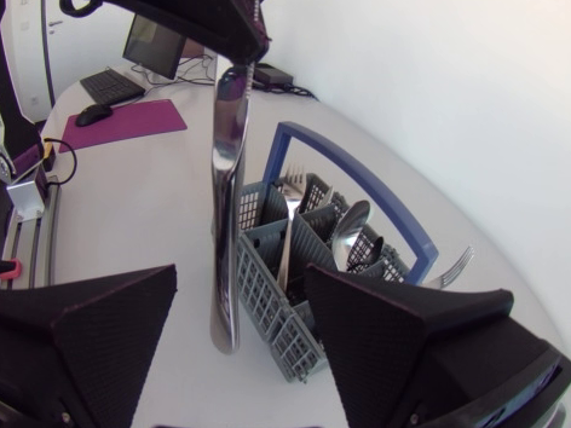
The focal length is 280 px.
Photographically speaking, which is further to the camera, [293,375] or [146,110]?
[146,110]

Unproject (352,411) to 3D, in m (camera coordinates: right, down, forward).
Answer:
(0.024, 0.063, 0.070)

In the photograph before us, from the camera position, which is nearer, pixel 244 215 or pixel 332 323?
pixel 332 323

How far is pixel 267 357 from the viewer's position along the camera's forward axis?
0.984ft

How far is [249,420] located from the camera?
0.238 metres

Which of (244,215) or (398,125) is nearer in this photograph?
(244,215)

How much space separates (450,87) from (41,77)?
298.4 centimetres

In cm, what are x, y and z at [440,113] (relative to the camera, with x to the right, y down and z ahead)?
(43.9, -26.6, 63.7)

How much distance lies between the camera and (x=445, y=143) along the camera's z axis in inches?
25.64

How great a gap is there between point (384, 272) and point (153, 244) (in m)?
0.327

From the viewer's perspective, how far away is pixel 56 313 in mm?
38

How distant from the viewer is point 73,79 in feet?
5.716

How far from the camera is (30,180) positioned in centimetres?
28.5

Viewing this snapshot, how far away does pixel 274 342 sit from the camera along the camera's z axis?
0.278 metres

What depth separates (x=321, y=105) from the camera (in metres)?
0.989

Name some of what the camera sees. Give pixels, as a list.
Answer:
- knife [221, 178]

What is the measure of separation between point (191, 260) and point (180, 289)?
51 mm

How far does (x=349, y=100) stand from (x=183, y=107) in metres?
0.570
